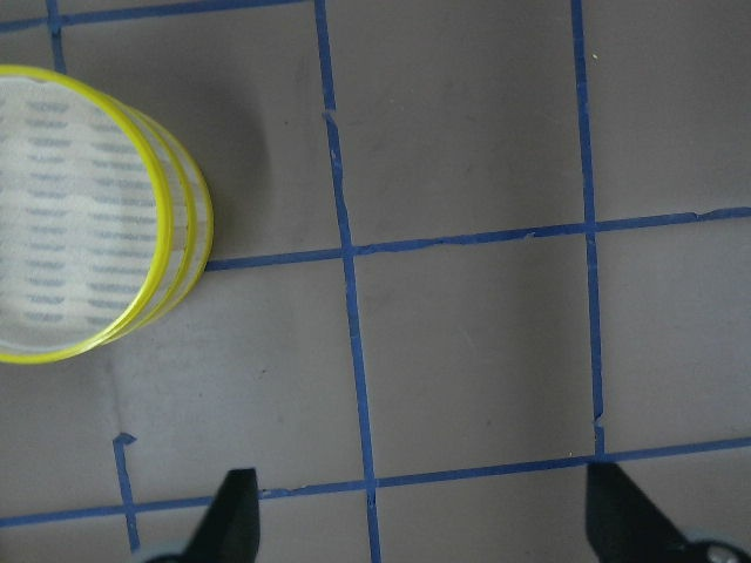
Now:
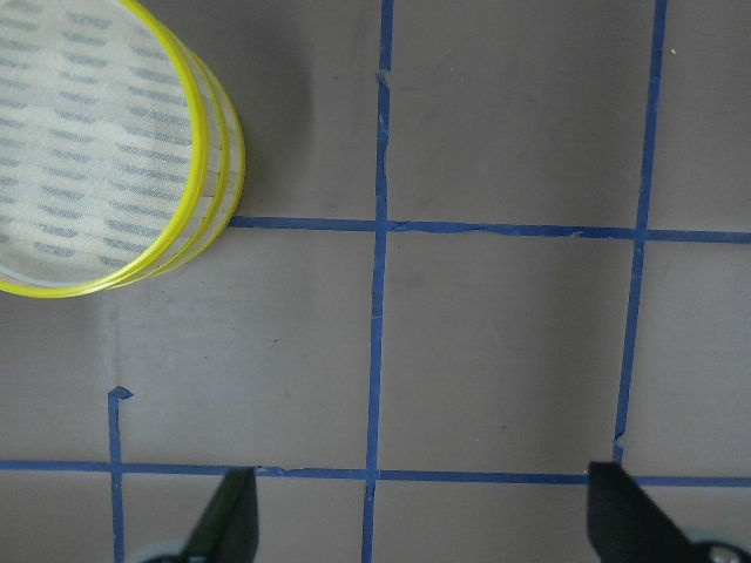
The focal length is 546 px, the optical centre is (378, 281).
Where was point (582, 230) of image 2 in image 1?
[535, 231]
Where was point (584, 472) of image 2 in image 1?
[571, 456]
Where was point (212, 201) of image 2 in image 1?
[184, 252]
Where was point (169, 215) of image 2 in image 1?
[145, 271]
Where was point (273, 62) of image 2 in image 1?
[226, 114]
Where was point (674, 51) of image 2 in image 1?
[595, 56]
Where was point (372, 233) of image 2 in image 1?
[340, 260]
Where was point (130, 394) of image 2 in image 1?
[134, 439]
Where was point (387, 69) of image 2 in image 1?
[332, 108]
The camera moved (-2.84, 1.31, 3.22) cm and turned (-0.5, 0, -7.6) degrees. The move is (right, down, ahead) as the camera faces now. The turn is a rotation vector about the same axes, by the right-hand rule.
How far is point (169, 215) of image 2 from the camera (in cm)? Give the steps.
Same point in image 1: (145, 271)
Lens distortion: small
Corrected for the turn = (145, 271) rotated by (0.5, 0, 7.6) degrees = (149, 236)
Parallax in y = 236 - 215 = 21 px
Pixels from centre = 236 - 281 = -45 px
Depth = (focal length × move down - pixels from centre × move ahead) / parallax = (546 × 1.31 - (-45) × 3.22) / 21 = (715.26 - (-144.9)) / 21 = 860.16 / 21 = 41.0 cm
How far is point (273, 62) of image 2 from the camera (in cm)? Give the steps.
Same point in image 1: (226, 114)
Lens distortion: small
Corrected for the turn = (226, 114) rotated by (0.5, 0, 7.6) degrees = (249, 90)
Parallax in y = 90 - 62 = 28 px
Pixels from centre = 90 - 281 = -191 px
Depth = (focal length × move down - pixels from centre × move ahead) / parallax = (546 × 1.31 - (-191) × 3.22) / 28 = (715.26 - (-615.02)) / 28 = 1330.28 / 28 = 47.5 cm
